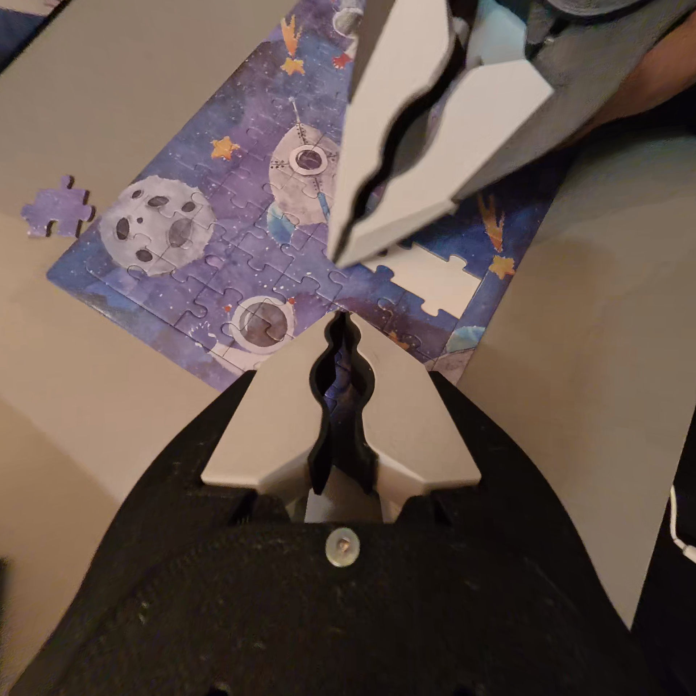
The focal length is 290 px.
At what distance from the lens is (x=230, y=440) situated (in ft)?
0.240

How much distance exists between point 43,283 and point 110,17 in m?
0.195

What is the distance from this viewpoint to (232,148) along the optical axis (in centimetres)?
17.7

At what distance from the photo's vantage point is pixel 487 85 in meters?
0.097

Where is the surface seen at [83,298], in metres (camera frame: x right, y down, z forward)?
(-0.140, -0.026, 0.155)

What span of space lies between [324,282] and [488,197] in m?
0.110

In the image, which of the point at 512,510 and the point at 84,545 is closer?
the point at 512,510

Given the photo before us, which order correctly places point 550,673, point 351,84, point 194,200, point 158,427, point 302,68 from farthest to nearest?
point 302,68 > point 194,200 > point 158,427 > point 351,84 > point 550,673

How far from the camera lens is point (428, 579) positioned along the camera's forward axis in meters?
0.046

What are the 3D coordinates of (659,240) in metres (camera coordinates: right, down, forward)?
(0.179, -0.062, 0.168)

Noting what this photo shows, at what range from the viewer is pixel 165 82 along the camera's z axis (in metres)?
0.187

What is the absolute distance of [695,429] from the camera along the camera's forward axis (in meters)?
0.147

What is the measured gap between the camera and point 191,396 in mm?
144

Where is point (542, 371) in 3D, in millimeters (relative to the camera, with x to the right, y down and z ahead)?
(100, 12, 151)

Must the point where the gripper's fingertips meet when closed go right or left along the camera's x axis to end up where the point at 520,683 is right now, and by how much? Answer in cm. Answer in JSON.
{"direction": "right", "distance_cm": 2.2}

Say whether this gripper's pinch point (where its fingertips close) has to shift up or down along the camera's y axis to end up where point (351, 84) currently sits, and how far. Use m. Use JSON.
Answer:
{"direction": "up", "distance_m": 0.089}

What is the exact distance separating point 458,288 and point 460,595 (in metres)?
0.142

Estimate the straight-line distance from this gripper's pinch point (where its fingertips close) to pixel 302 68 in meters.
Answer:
0.176

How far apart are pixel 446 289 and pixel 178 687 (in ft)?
0.532

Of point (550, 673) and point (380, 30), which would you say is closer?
point (550, 673)

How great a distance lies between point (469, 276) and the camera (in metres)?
0.161

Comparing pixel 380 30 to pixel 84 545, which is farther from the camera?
pixel 84 545

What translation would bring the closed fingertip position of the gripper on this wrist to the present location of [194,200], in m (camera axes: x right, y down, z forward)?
(-0.089, -0.071, 0.016)

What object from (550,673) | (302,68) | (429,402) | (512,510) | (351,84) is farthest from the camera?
(302,68)

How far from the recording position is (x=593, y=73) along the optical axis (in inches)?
3.41

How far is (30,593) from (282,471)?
0.155 m
